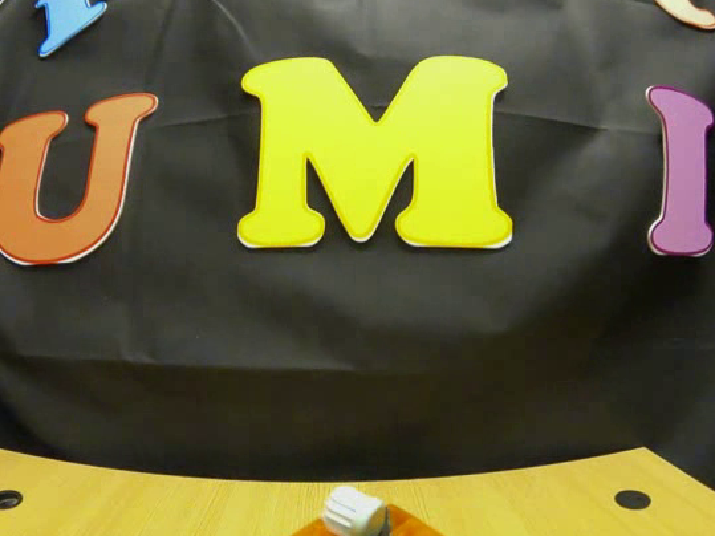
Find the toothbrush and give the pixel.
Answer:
(354, 514)

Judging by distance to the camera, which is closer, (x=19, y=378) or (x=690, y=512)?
(x=690, y=512)

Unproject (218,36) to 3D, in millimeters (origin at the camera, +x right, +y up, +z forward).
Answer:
(-199, 393, 509)

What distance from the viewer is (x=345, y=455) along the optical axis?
49.3 centimetres

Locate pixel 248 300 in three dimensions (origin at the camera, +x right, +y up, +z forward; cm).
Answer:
(-12.9, -4.1, 49.1)

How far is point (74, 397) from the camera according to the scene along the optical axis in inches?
18.52

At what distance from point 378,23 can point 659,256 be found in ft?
1.735

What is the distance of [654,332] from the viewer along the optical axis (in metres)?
0.500

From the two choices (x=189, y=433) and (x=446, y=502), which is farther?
(x=189, y=433)

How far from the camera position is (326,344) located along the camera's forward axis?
48.3 centimetres

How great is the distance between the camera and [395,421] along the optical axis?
491 mm

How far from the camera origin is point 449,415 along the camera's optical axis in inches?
19.47

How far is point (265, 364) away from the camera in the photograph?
18.89 inches

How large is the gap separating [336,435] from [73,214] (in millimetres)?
495

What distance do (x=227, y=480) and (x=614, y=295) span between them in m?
0.590

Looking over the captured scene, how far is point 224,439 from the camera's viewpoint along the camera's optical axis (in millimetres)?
484

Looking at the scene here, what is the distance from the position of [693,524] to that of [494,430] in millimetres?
316
